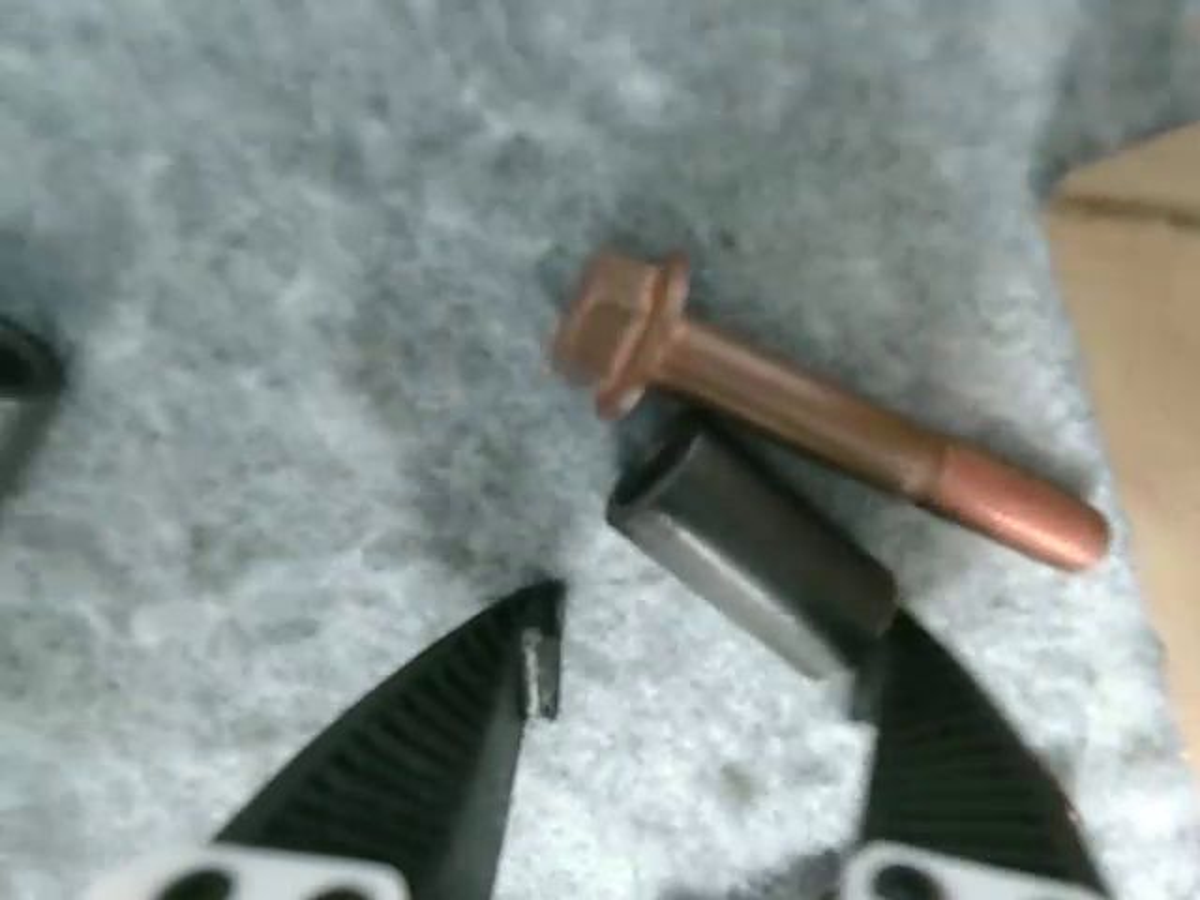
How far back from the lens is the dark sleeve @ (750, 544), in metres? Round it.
Approx. 0.09 metres.

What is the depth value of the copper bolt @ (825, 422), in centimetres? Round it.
Approx. 9 centimetres.

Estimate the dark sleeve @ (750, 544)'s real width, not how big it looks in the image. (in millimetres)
Approx. 16 millimetres.

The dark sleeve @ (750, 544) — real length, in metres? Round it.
Approx. 0.04 metres.

